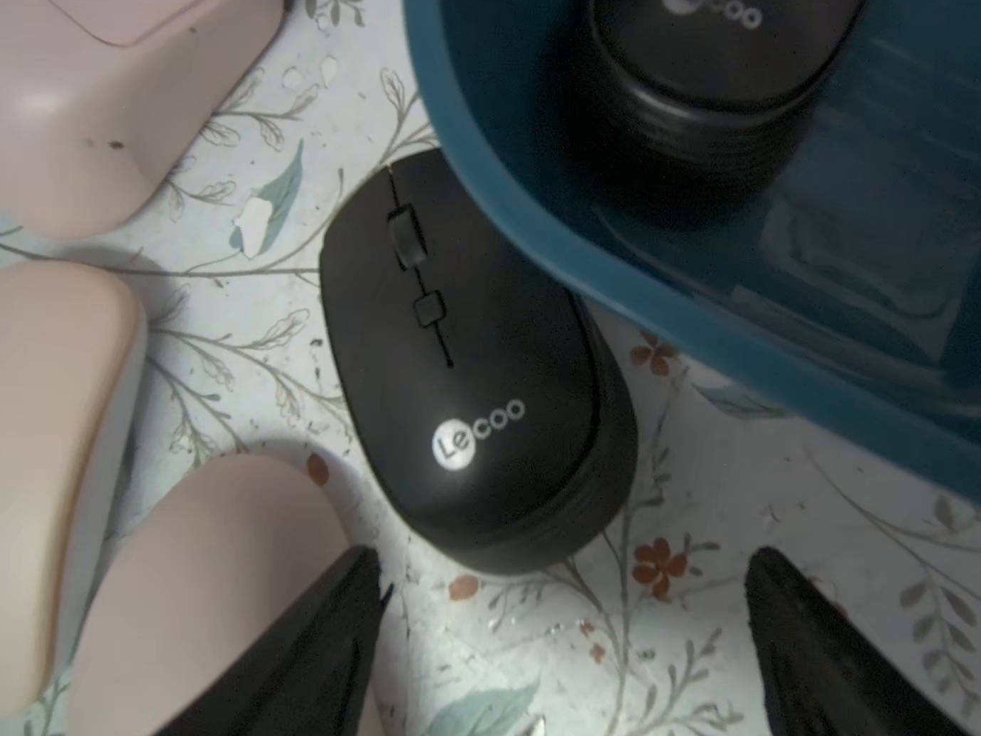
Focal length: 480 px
> The loose black mouse is the target. How far do I shift sideways and vertically to align? [meters] Reply in plain English.
0.018 metres left and 0.033 metres up, roughly.
> Where does the teal box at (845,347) lie vertically with respect to the gripper's line of approach, according to the wrist camera? [meters] Reply in plain English.
Moving 0.027 metres up aligns it.
> What distance along the pointing axis separates the jaws from the loose black mouse? [meters] Reply in plain English.
Roughly 0.021 metres.
> what is distance of the teal box to the camera
[meters] Reply in plain English.
Estimated at 0.119 metres.
> How big is the sideways gap from the hand to the teal box, and which way? [meters] Reply in plain English.
0.069 metres right to line up with the teal box.
